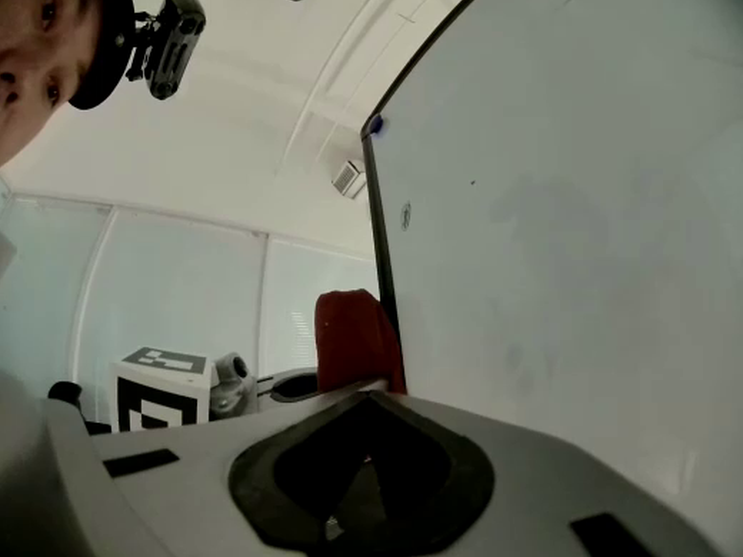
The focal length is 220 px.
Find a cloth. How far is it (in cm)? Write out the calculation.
Position in the image: (352, 339)
Opposite edges: (316, 344), (396, 339)
Apparent size = sqrt((396 - 316)**2 + (344 - 339)**2) = 80 px
Physical size ~ 6.7 cm
Distance = focal length * physical size / apparent size = 220 * 6.7 / 80 = 18.4 cm
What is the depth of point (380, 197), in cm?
23.2
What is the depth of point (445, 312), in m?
0.143
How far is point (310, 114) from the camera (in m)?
1.840
